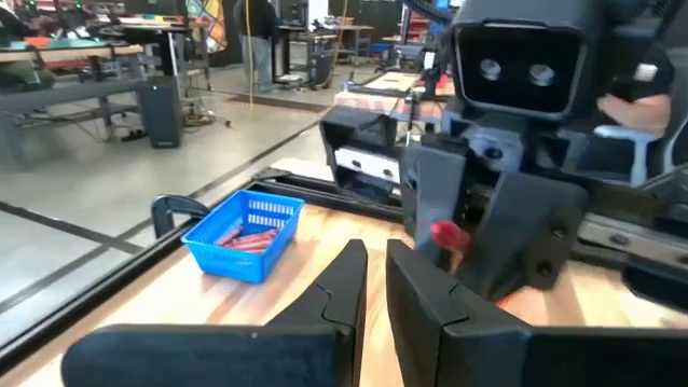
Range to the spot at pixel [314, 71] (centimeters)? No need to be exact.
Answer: 573 centimeters.
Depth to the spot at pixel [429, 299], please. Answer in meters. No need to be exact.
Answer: 0.07 meters.
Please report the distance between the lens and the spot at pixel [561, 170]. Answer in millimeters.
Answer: 140 millimeters.
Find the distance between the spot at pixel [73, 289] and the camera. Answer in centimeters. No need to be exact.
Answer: 159 centimeters.
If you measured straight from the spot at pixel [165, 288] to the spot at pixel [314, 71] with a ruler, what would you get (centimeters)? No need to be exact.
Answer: 571 centimeters.
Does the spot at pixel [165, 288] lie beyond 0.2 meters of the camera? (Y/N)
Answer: Y.
